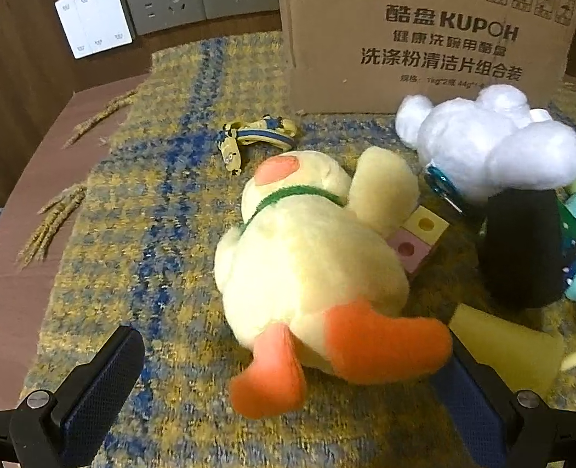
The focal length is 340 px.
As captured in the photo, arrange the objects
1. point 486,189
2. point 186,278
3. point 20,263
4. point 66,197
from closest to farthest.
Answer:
point 486,189
point 186,278
point 20,263
point 66,197

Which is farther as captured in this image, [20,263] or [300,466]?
[20,263]

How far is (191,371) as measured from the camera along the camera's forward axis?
150 mm

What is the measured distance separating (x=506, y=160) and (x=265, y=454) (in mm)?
172

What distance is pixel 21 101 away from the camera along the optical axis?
1.193 ft

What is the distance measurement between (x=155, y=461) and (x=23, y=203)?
26.9 cm

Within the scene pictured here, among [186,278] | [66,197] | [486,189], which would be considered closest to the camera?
[486,189]

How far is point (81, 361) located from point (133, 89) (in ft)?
1.030

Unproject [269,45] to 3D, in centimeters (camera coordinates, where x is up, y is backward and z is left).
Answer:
(21.1, -33.6, 2.0)

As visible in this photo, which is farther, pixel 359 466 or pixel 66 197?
pixel 66 197

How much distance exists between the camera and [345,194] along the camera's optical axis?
141 mm

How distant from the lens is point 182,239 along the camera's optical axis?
0.195 metres

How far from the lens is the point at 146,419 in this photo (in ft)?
0.443

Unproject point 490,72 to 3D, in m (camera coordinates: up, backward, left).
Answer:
(0.123, -0.204, -0.156)

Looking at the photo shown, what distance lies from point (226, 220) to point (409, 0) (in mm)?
186

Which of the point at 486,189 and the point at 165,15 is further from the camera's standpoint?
the point at 165,15

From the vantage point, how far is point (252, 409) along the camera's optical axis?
0.104m

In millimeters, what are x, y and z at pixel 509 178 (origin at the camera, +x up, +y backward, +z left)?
(26, -135, -106)

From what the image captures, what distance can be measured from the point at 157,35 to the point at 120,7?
60 millimetres

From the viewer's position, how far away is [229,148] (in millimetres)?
220

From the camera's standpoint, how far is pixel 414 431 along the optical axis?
12.4 centimetres

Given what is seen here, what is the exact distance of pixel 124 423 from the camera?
0.438 ft

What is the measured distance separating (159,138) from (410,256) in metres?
0.211
